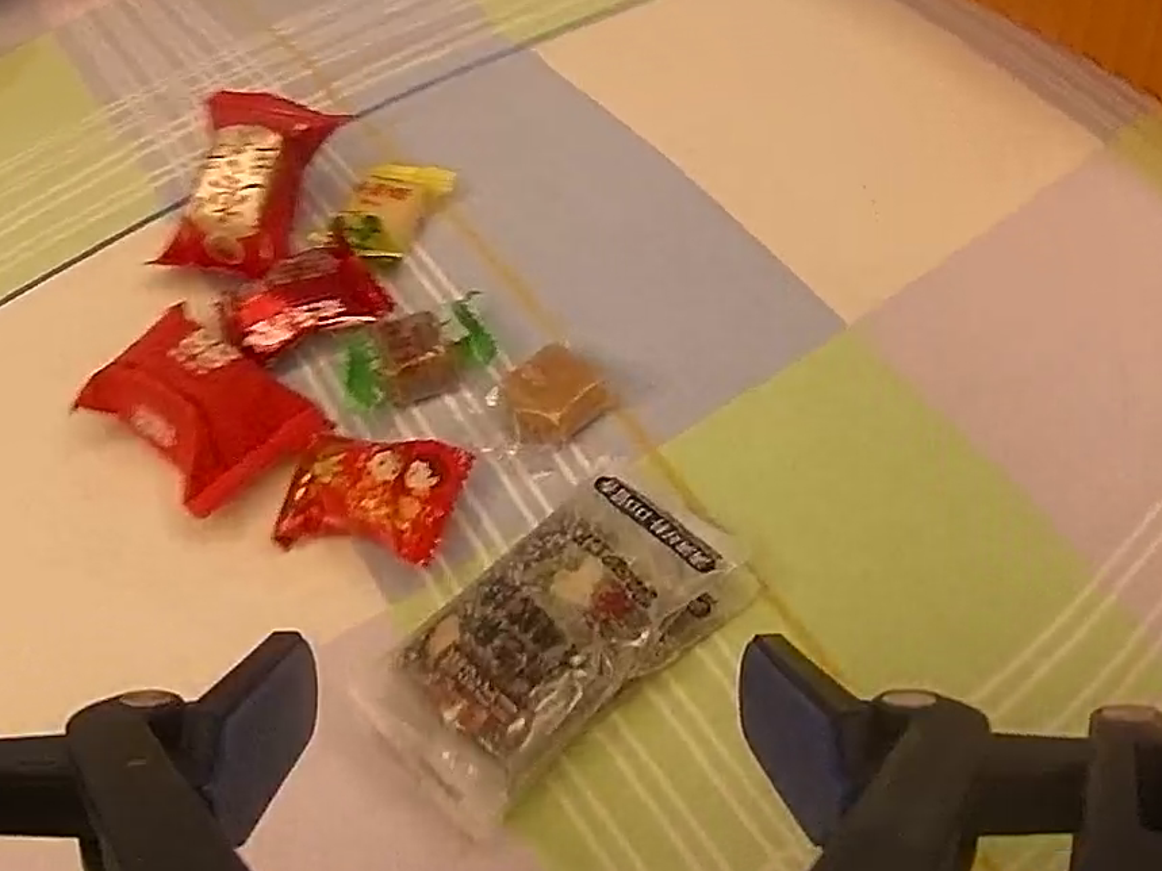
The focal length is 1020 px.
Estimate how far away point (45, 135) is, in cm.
36.7
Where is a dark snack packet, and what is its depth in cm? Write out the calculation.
Pixel: (575, 618)
Edge pixels: (413, 762), (697, 515)
Size in the image = sqrt((697 - 413)^2 + (762 - 515)^2) = 376 px
True size ≈ 8.2 cm
Depth = focal length * true size / size in the image = 1020 * 8.2 / 376 = 22.2 cm
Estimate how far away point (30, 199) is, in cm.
34.3
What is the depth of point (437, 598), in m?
0.237
